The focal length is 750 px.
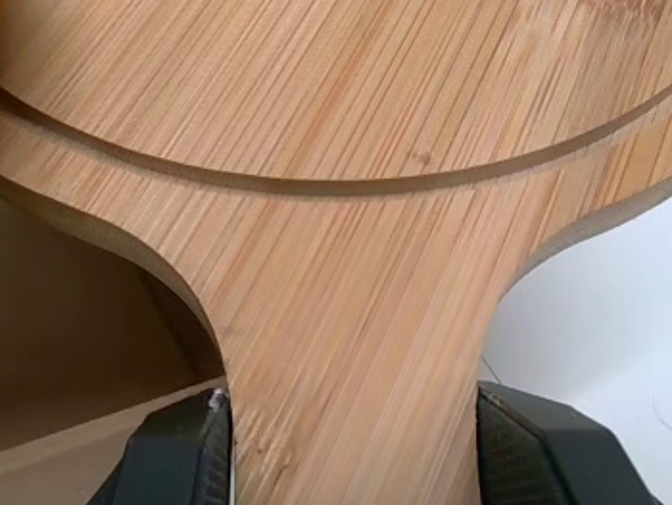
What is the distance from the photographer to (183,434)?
0.078 m

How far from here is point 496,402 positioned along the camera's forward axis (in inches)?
3.63

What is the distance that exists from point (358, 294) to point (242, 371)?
0.019 meters

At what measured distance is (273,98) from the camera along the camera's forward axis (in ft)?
0.404

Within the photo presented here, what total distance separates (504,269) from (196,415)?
0.160 ft

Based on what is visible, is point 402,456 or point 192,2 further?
point 192,2

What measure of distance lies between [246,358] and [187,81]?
50mm

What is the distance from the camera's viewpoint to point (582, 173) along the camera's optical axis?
0.119 m

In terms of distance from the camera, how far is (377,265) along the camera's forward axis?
0.108m

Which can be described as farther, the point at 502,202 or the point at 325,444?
the point at 502,202

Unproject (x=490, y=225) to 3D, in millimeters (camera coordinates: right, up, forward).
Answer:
(22, 4, 112)

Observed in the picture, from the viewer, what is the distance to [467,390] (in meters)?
0.097

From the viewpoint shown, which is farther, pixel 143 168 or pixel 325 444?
pixel 143 168

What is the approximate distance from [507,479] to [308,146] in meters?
0.059

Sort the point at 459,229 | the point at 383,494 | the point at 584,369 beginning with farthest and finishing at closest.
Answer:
the point at 584,369 → the point at 459,229 → the point at 383,494

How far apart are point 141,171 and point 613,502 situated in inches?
3.17

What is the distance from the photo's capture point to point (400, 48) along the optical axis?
0.129m

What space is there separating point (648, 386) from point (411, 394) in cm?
21.4

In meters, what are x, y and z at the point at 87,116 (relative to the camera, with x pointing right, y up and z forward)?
(-0.039, 0.021, 0.120)

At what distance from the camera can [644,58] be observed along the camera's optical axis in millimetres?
131

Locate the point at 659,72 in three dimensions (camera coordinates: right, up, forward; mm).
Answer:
(52, 29, 129)

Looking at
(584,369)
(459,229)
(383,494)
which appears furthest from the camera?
(584,369)

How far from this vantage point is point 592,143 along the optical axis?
12.2cm
